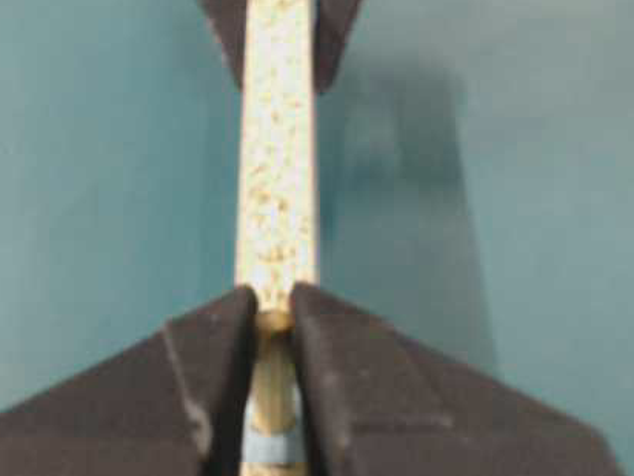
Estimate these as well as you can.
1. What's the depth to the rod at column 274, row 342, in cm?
14.9 cm
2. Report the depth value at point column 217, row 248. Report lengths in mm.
266 mm
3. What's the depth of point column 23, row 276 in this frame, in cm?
26.2 cm
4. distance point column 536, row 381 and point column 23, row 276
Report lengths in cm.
13.4 cm
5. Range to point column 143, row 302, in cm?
25.6 cm
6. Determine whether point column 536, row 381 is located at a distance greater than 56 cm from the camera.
no
